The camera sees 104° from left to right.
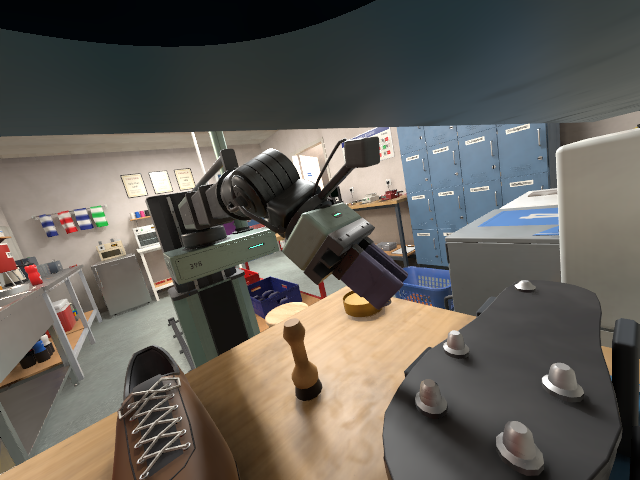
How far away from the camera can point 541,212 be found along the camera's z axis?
3.741 ft

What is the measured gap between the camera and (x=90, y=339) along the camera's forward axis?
2966 millimetres

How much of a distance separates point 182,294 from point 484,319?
1015 mm

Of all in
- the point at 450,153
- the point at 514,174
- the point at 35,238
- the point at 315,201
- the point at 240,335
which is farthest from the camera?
the point at 35,238

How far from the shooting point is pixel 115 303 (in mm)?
3846

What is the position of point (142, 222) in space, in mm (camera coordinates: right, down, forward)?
(-3239, -319, 4544)

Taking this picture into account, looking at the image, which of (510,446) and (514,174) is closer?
(510,446)

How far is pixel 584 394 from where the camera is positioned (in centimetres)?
13.6

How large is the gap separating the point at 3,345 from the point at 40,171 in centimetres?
387.3

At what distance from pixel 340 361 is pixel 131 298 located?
187.30 inches

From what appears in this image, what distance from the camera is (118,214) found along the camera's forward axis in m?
4.336

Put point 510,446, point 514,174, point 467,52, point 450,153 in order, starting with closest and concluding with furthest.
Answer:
1. point 467,52
2. point 510,446
3. point 514,174
4. point 450,153

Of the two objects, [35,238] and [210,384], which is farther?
[35,238]

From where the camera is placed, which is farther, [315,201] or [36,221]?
[36,221]

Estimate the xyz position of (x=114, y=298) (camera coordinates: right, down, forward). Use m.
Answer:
(-3.167, 0.902, 3.838)

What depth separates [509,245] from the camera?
0.910 m

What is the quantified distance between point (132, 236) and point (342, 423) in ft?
17.666

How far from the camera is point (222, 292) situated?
41.26 inches

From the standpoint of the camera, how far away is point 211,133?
96.2 centimetres

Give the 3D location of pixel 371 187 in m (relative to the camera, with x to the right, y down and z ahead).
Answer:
(0.769, -0.784, 3.718)

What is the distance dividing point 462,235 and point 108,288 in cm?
476.5

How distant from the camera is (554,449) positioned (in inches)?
4.42

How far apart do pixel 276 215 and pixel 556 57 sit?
0.248 metres
